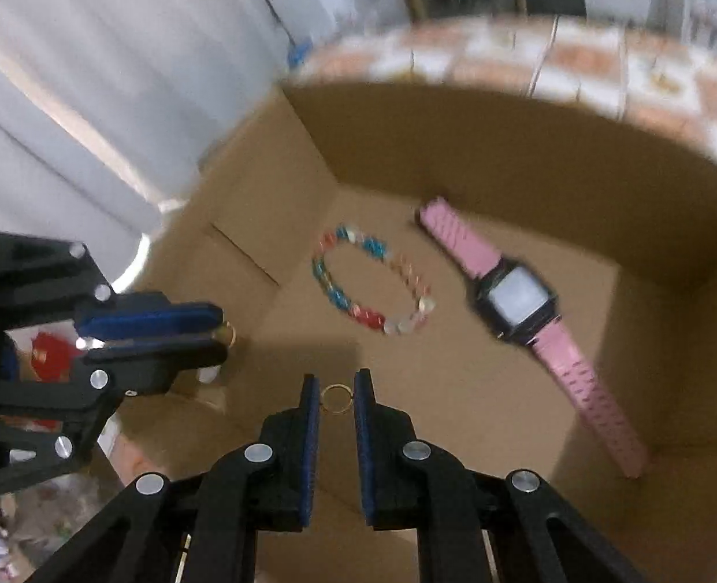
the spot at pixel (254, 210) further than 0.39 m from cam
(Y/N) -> N.
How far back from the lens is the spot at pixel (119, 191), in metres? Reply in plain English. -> The estimated depth of the spot at pixel (119, 191) from the camera is 1.031 m.
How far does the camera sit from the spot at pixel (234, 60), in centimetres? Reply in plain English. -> The camera sees the spot at pixel (234, 60) at a depth of 117.1 cm.
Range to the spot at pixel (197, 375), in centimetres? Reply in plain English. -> In this image, the depth of the spot at pixel (197, 375) is roughly 24.0 cm.
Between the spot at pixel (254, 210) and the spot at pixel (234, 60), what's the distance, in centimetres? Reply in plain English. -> The direct distance between the spot at pixel (254, 210) and the spot at pixel (234, 60) works out to 136.9 cm.
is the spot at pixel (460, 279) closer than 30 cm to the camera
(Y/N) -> Y.
